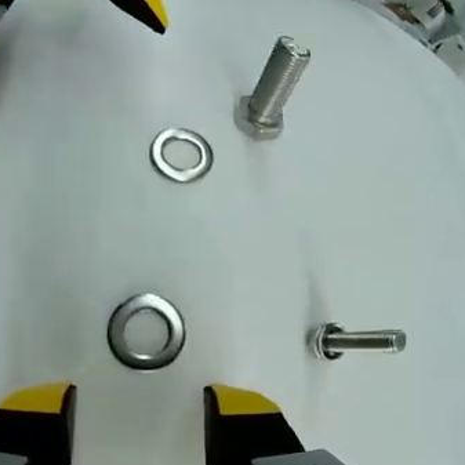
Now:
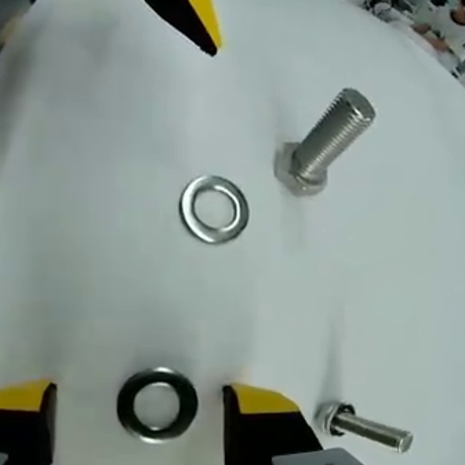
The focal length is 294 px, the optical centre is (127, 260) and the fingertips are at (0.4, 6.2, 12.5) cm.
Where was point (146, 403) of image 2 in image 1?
[135, 329]
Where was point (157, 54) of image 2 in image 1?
[121, 36]
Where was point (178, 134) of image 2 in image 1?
[144, 98]
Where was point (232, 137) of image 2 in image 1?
[192, 96]
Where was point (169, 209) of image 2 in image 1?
[140, 157]
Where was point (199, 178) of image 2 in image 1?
[166, 131]
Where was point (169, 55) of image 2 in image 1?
[131, 36]
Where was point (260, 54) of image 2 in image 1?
[213, 28]
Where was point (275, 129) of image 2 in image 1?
[231, 86]
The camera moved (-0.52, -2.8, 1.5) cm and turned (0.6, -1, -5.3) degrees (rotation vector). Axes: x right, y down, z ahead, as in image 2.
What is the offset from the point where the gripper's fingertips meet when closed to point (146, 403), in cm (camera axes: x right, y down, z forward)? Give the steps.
In image 1: (135, 329)
Lens distortion: too large to triangulate
Depth by eye: about 12.0 cm
Right of the camera: about 0.9 cm
Down from the camera: about 6.3 cm
Offset = (right, down, depth) - fingertips = (0.9, 6.3, 12.0) - (0.4, 6.2, 12.5) = (0.5, 0.1, -0.5) cm
Would the fingertips close on that exact spot? yes
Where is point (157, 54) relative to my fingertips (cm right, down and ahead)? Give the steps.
In image 1: (121, 36)
Lens distortion: too large to triangulate
Depth by eye: about 16.8 cm
Right of the camera: about 2.1 cm
Down from the camera: about -14.5 cm
Offset = (right, down, depth) - fingertips = (2.1, -14.5, 16.8) - (0.4, 6.2, 12.5) = (1.7, -20.7, 4.3) cm
Would the fingertips close on that exact spot? no
